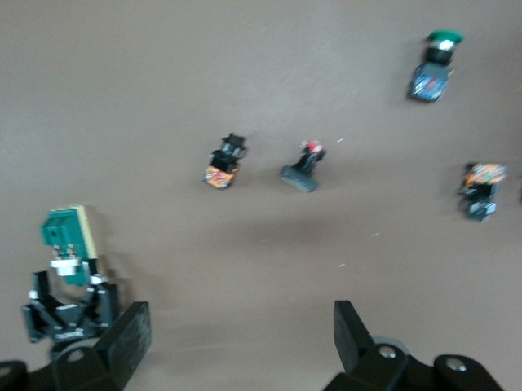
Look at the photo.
Can you tell me the distance from the gripper's fingers to the load switch seen at (x=67, y=236)? Give it in centimetres. 40.1cm.
